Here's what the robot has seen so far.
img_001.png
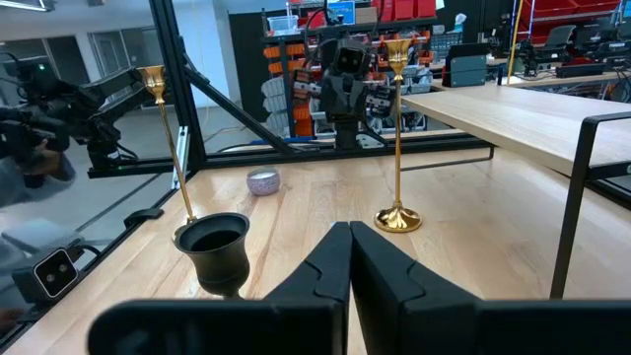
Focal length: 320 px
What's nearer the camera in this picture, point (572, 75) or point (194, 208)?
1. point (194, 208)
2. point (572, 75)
1
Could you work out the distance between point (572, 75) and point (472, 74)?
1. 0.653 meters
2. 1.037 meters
1
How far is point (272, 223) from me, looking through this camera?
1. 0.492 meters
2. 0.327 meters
1
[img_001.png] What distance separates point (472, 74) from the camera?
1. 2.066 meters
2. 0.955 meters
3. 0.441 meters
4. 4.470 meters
1
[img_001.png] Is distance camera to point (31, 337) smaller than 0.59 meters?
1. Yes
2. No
1
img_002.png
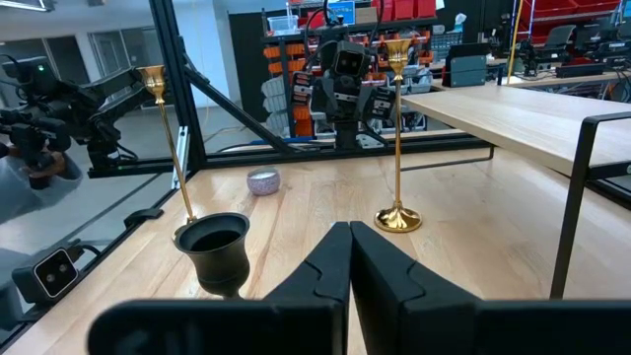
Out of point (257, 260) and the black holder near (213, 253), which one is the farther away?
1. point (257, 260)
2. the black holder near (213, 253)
1
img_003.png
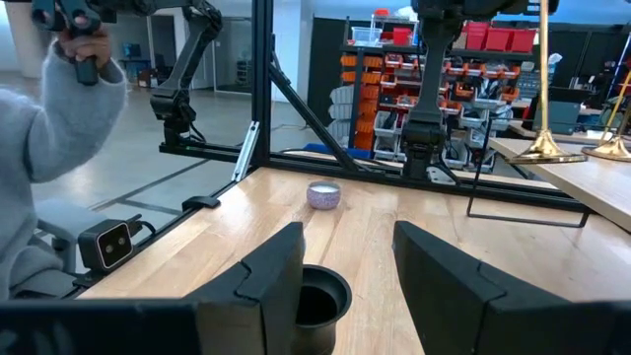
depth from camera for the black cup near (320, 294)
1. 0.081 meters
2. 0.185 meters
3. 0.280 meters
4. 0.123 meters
4
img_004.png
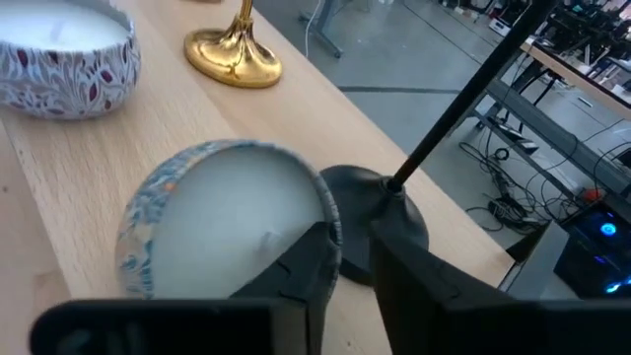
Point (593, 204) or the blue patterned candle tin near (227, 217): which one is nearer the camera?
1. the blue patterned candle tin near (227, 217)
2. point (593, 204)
1
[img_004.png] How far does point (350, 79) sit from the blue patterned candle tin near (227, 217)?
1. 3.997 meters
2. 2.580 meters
2
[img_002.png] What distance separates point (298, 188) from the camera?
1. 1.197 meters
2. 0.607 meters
2
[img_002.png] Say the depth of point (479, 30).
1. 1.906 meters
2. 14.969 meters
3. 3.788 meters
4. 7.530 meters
3
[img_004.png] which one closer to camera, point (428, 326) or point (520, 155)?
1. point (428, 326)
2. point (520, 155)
1
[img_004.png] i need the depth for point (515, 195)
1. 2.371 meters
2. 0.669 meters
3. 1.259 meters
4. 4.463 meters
1
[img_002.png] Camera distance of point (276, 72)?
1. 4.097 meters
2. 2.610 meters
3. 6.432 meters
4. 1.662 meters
2
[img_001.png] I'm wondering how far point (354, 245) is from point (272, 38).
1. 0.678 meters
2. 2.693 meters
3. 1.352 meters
2
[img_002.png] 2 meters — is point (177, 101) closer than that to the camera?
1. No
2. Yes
2
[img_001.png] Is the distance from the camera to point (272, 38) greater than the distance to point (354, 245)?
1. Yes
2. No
1
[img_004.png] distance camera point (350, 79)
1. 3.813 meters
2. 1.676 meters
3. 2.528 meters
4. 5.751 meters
3
